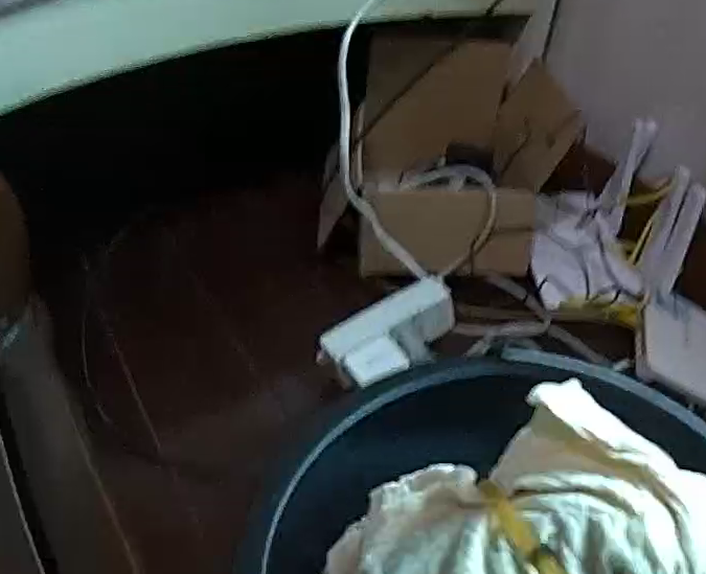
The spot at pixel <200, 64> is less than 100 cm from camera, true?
yes

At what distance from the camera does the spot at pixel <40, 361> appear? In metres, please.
0.530 m

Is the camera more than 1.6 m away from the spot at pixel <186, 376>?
no

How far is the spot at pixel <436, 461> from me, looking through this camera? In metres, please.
0.320 m

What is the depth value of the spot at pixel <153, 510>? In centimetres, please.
51.1 cm

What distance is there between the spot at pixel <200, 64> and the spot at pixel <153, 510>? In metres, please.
0.564 m

